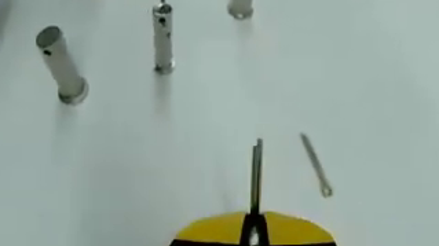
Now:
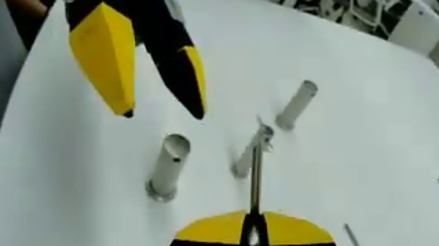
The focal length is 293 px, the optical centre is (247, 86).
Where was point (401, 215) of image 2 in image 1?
[398, 128]
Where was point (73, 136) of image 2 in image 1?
[11, 55]
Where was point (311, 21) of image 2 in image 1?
out of view
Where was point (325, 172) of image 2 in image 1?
[287, 66]
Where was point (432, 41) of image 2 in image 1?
out of view
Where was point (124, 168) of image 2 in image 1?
[46, 75]
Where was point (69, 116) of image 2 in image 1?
[12, 37]
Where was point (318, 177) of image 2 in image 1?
[275, 73]
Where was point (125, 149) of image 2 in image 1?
hidden
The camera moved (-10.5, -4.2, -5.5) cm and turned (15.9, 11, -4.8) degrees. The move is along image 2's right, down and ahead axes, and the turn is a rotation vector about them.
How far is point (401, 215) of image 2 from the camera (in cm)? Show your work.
Same point in image 1: (398, 128)
Lens distortion: too large to triangulate
Depth by eye ≈ 30.7 cm
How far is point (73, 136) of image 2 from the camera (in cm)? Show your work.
Same point in image 1: (11, 55)
Lens distortion: too large to triangulate
Depth by eye ≈ 22.2 cm
